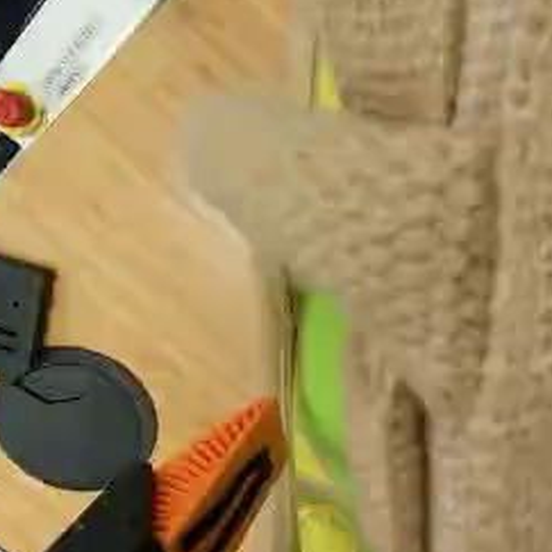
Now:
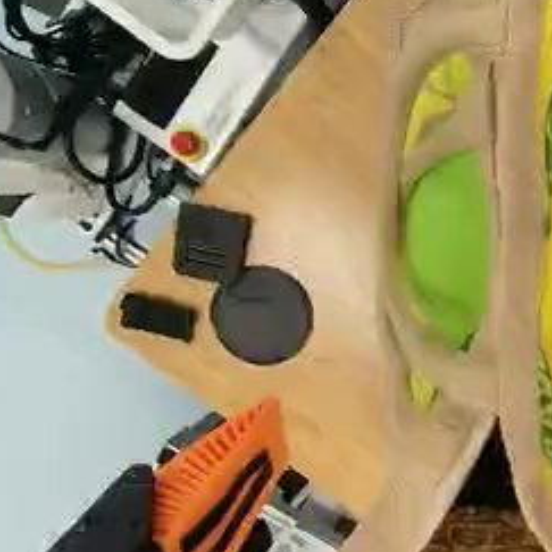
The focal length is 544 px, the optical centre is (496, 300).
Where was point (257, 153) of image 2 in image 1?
[65, 169]
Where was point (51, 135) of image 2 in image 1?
out of view
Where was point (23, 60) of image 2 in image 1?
out of view
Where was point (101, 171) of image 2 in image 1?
out of view
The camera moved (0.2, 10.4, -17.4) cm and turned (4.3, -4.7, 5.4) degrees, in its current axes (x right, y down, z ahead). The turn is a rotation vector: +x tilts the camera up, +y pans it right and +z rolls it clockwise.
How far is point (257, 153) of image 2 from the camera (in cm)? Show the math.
In image 1: (65, 169)
Lens distortion: small
With the camera's turn undone = (65, 169) rotated by (-4.3, 4.7, -5.4) degrees = (130, 254)
Disparity in x = 130 - 257 = -127 px
Pixels from centre = 130 - 496 = -366 px
Depth = (focal length * move right - pixels from centre * move ahead) / disparity = (544 * 0.2 - (-366) * (-17.4)) / (-127) = (108.8 - 6368.4) / (-127) = -6259.6 / (-127) = 49.3 cm
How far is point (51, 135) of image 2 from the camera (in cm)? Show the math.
In image 1: out of view, so can't triangulate
Depth by eye ≈ 60.4 cm
